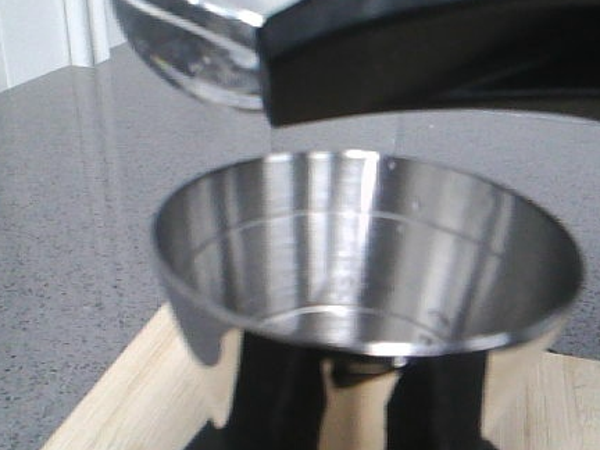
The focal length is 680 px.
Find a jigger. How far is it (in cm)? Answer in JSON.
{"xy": [364, 297], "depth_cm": 13.0}
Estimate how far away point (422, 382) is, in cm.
6.2
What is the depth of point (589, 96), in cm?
11.0
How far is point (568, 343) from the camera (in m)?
0.365
